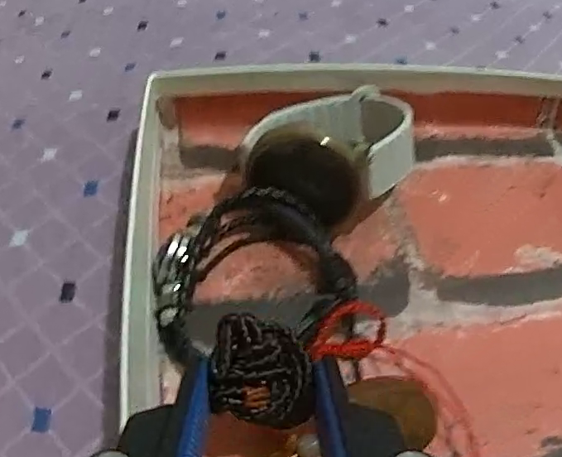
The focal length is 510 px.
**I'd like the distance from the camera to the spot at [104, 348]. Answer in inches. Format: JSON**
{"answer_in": 6.4}

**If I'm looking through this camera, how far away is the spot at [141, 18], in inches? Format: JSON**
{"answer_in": 12.4}

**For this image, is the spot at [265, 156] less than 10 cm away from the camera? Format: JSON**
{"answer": false}

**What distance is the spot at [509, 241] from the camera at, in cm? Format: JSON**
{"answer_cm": 20.2}

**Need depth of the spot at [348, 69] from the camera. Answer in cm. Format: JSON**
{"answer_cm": 22.0}

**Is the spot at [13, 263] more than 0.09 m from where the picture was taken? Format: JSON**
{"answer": true}

